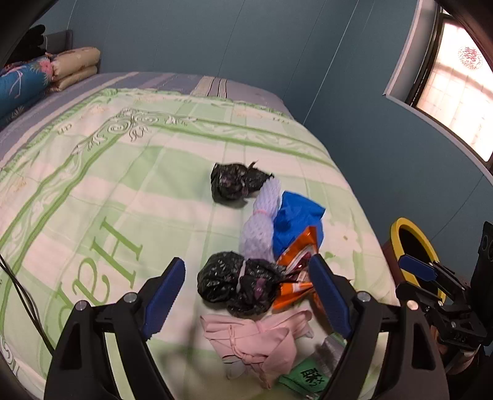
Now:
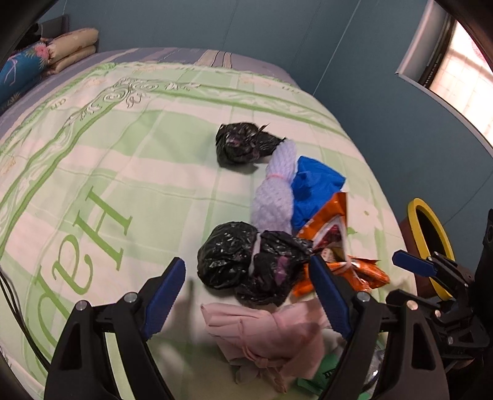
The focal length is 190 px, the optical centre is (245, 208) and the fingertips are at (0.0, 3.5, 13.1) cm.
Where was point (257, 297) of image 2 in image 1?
[242, 308]
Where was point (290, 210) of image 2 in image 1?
[269, 242]
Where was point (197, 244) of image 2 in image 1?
[196, 269]
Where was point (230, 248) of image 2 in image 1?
[222, 272]
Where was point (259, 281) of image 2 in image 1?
[244, 296]
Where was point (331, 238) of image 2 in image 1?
[305, 263]
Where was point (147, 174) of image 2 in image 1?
[153, 208]
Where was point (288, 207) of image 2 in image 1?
[268, 240]
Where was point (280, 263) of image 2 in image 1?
[258, 282]
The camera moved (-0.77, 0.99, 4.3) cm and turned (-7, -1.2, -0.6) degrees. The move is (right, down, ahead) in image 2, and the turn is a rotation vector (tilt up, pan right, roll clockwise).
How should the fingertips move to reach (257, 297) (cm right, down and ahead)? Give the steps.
Match in image 1: (242, 308)
Lens distortion: too large to triangulate
Depth ≈ 12.0 cm
Right of the camera ≈ 0.8 cm
Down from the camera ≈ 6.1 cm
Offset = (right, down, depth) - fingertips = (0.8, 6.1, 12.0) - (0.0, 3.5, 13.1) = (0.8, 2.6, -1.1) cm
Is that point where the fingertips would close? no
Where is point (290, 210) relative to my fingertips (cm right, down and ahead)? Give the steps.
Match in image 1: (269, 242)
Lens distortion: small
With the camera's turn undone = (269, 242) rotated by (7, 1.2, 0.6) degrees = (272, 219)
Parallax in x = 272 - 290 = -18 px
Pixels from centre = 272 - 245 = 27 px
Depth = (focal length * move right - pixels from centre * move ahead) / parallax = (190 * (-0.77) - 27 * 4.3) / (-18) = (-146.3 - 116.1) / (-18) = -262.4 / (-18) = 14.6 cm
Right of the camera = (x - centre x) * depth / focal length = (290 - 245) * 14.6 / 190 = 3.5 cm
Down from the camera = (y - centre y) * depth / focal length = (210 - 208) * 14.6 / 190 = 0.2 cm
Offset = (right, down, depth) - fingertips = (3.5, 0.2, 14.6) - (0.0, 3.5, 13.1) = (3.5, -3.3, 1.5) cm
Is that point where the fingertips would close? no
